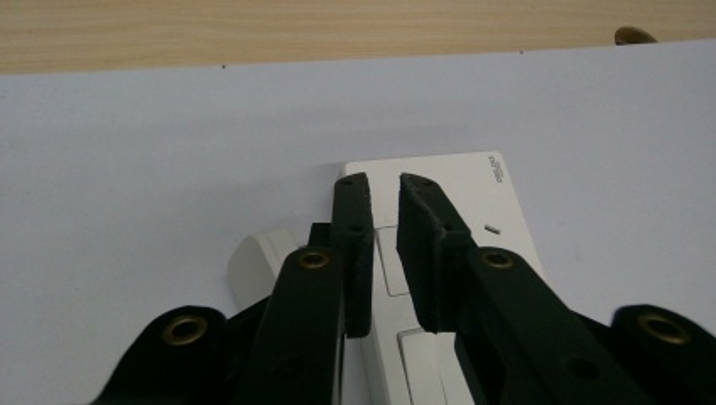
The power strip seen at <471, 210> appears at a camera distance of 7 inches.
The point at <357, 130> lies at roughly 8 inches from the camera.
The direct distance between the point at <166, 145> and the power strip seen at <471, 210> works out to 6 inches.
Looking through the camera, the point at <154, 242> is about 6 inches away.
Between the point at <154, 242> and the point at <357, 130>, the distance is 5 inches.
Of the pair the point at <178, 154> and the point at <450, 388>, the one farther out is the point at <178, 154>.
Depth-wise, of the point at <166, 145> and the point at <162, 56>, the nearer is the point at <166, 145>.
